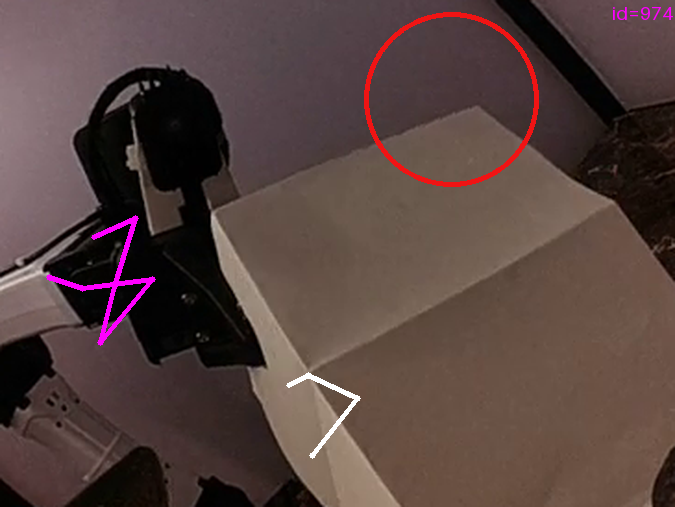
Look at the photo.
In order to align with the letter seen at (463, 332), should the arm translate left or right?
right
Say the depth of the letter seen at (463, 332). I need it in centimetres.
19.8
